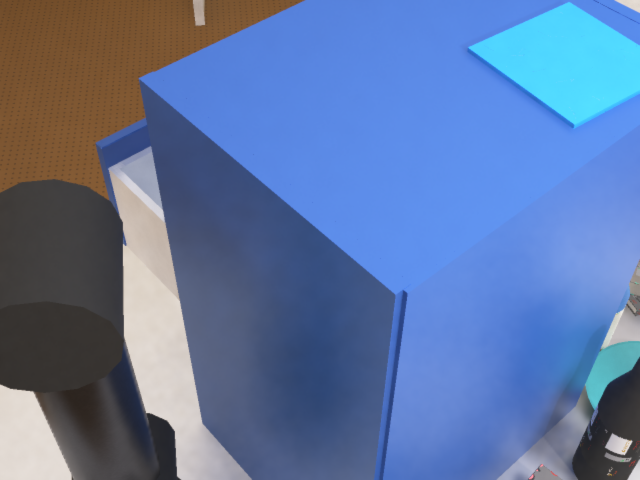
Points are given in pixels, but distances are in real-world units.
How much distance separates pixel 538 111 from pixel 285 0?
2.68m

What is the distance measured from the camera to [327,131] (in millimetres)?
582

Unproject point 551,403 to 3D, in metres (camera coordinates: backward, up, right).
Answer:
(-0.904, -0.173, 0.245)

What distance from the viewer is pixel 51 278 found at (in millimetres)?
522

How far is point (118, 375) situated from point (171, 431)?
217 millimetres

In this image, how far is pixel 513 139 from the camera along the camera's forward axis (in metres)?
0.58

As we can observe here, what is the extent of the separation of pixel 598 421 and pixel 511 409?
0.12m

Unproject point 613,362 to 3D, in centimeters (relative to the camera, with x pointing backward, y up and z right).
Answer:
(-102.7, -14.7, 35.2)

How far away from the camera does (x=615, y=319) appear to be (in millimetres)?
987

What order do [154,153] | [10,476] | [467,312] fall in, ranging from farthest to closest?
1. [10,476]
2. [154,153]
3. [467,312]

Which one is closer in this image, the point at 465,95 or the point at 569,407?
the point at 465,95

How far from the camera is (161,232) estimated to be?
0.82 m

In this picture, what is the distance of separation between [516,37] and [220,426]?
0.52 meters

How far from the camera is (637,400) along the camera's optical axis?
0.81 meters

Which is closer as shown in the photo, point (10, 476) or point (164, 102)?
point (164, 102)

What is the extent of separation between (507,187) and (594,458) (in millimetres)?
464

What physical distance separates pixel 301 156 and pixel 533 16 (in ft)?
0.81

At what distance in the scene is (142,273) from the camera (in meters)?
1.13

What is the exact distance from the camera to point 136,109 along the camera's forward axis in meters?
2.71

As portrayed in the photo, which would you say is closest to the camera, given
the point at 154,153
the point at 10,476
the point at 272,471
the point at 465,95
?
the point at 465,95

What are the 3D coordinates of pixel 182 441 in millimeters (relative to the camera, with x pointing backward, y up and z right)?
(-966, -228, -155)

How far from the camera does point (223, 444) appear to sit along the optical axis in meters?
0.95
